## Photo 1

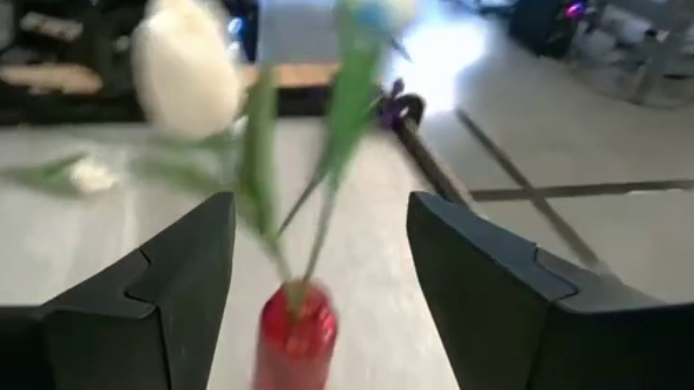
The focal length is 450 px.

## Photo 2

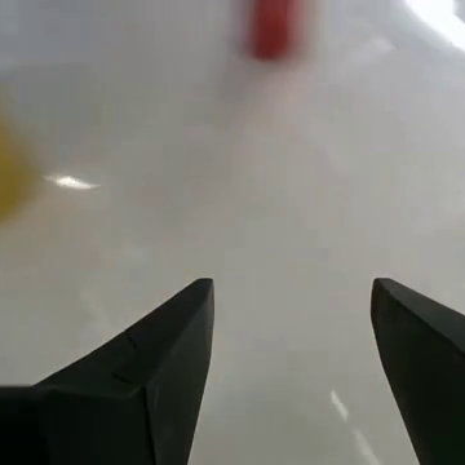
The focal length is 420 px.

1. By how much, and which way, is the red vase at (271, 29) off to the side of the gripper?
Left: 5 mm.
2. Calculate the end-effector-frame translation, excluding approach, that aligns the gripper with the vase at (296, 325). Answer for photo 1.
Left: 7 mm and down: 141 mm.
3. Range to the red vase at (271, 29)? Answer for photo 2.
About 321 mm.
